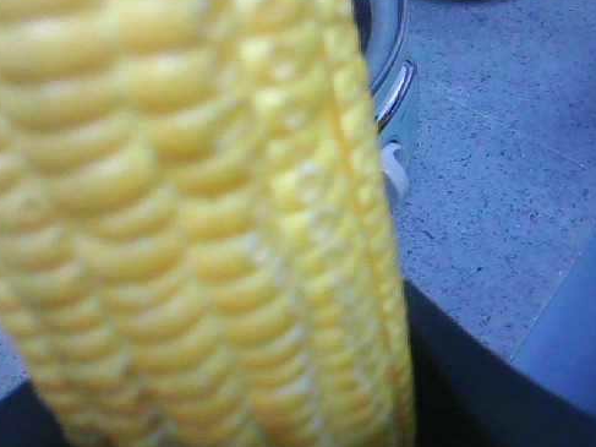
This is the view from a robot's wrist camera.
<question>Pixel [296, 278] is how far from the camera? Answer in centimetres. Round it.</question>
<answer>About 7 centimetres.</answer>
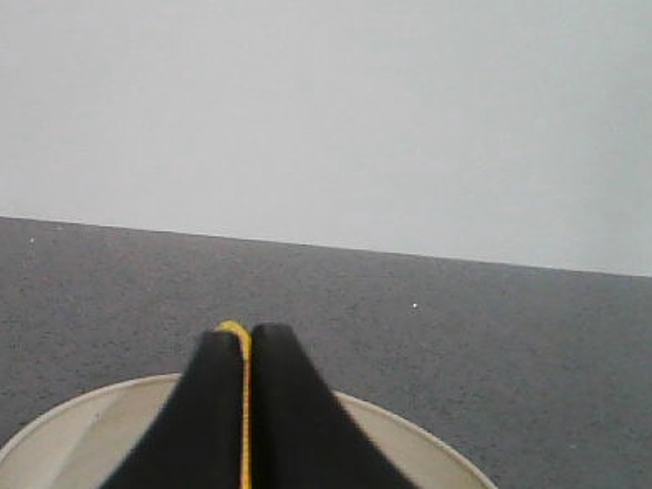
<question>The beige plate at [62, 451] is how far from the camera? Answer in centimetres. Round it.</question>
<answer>About 33 centimetres.</answer>
